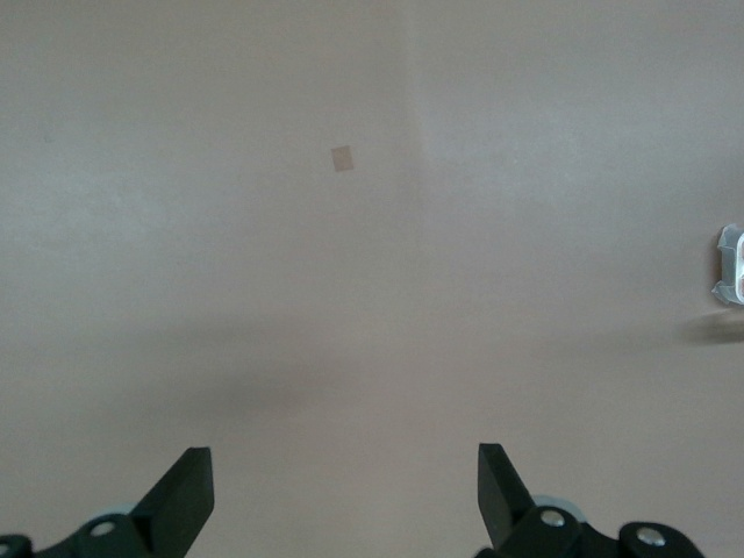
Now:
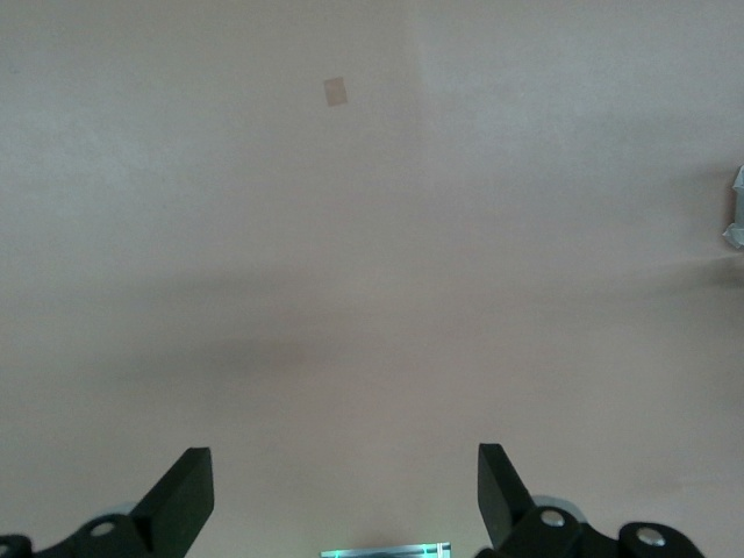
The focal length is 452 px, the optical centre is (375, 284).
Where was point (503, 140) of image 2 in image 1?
[499, 203]
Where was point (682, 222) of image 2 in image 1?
[672, 279]
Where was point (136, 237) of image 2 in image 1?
[150, 292]
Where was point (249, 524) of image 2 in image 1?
out of view
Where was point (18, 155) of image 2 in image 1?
[45, 215]
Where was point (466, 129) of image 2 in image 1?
[464, 193]
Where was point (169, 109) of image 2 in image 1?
[187, 174]
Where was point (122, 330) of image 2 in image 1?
[131, 382]
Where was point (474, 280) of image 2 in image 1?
[474, 335]
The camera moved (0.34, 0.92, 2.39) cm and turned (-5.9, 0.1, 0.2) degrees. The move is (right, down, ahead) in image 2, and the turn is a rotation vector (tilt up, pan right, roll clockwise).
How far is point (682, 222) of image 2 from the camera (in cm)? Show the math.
In image 1: (672, 279)
Lens distortion: small
Corrected for the turn = (672, 279) rotated by (5.9, -0.1, -0.2) degrees = (673, 231)
Parallax in x = 673 − 682 = -9 px, too small to triangulate
Depth by eye ≈ 56.0 cm
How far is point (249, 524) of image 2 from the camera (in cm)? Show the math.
In image 1: out of view, so can't triangulate
Depth by eye ≈ 65.5 cm
